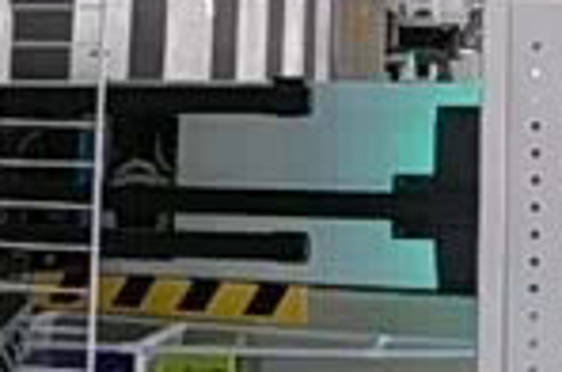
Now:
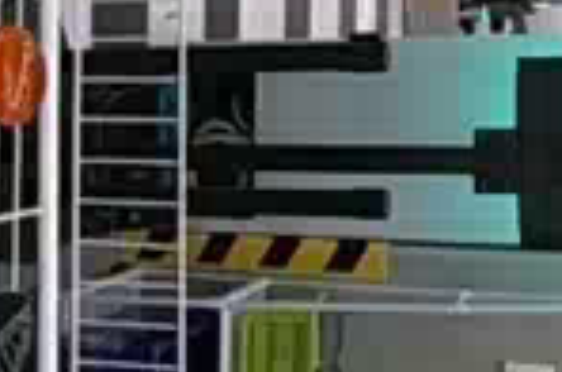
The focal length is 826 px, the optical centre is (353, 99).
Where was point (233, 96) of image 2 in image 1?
[156, 137]
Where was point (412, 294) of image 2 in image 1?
[331, 338]
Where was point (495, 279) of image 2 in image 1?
[414, 323]
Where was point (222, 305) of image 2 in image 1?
[136, 349]
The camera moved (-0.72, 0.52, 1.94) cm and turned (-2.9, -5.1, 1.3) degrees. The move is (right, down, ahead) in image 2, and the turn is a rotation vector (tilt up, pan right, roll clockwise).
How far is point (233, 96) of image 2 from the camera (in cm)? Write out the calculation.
Same point in image 1: (156, 137)
Lens distortion: small
Corrected for the turn = (156, 137) rotated by (2.9, 5.1, -1.3) degrees = (233, 98)
Disparity in y = 98 − 96 = 2 px, too small to triangulate
Depth by eye ≈ 233.1 cm
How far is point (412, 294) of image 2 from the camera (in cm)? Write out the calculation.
Same point in image 1: (331, 338)
Lens distortion: small
Corrected for the turn = (331, 338) rotated by (2.9, 5.1, -1.3) degrees = (409, 293)
Disparity in x = 409 − 412 = -3 px, too small to triangulate
Depth by eye ≈ 212.9 cm
